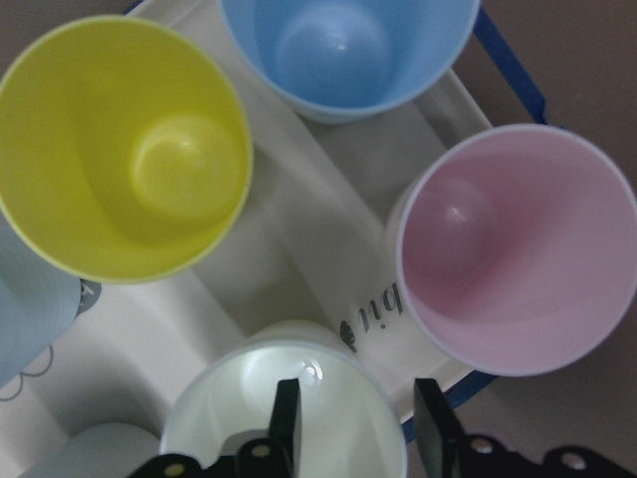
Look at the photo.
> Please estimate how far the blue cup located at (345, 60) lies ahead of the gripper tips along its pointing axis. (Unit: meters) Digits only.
0.065
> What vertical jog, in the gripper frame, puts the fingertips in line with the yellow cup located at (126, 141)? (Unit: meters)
up 0.095
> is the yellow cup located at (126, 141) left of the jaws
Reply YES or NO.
YES
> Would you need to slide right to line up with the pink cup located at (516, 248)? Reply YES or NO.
YES
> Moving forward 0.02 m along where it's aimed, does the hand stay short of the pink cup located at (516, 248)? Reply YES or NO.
YES
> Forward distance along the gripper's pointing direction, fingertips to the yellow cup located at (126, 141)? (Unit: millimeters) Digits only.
49
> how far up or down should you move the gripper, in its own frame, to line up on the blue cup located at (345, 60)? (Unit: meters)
up 0.133
